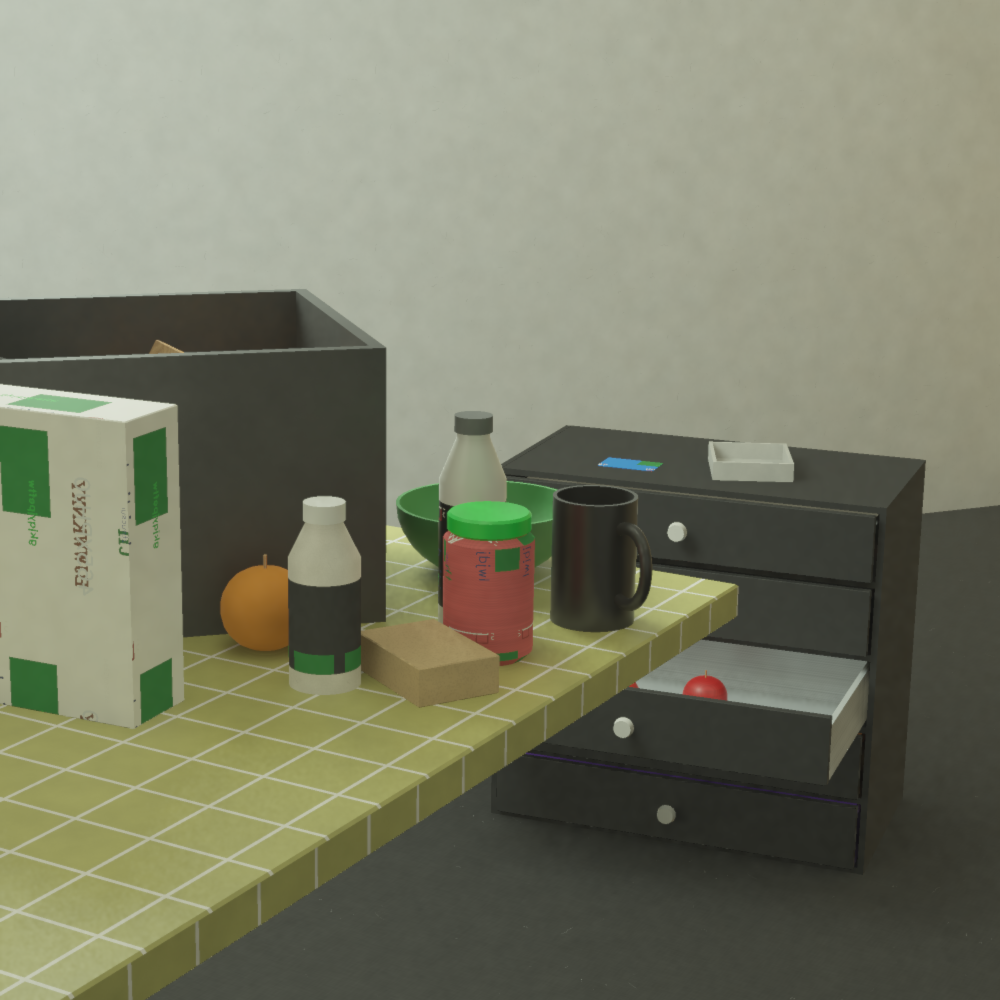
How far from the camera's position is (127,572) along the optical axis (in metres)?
1.382

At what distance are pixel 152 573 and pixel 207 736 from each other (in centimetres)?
11.6

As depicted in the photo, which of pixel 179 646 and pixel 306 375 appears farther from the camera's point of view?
pixel 306 375

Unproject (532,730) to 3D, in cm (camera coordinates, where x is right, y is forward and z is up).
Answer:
(2.3, 146.0, -16.2)

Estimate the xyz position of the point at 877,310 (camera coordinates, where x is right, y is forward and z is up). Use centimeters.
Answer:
(87.3, 481.2, 43.8)

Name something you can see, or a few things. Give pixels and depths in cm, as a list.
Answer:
- box (429, 663): 146.3 cm
- jar (490, 577): 152.3 cm

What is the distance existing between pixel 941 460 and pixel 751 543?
2.174m

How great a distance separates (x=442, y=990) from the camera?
2648 mm

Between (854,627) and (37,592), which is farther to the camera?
(854,627)

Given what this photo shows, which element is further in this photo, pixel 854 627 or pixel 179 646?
pixel 854 627

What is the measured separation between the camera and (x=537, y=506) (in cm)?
184.3

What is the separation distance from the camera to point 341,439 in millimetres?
1600

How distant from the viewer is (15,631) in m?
1.432

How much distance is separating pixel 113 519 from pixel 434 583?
42.8 cm

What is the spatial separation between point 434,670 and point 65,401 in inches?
12.38

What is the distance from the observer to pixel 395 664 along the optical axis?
1.482 metres

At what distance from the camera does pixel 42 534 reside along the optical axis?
140.4 centimetres

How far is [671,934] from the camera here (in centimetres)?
281.1
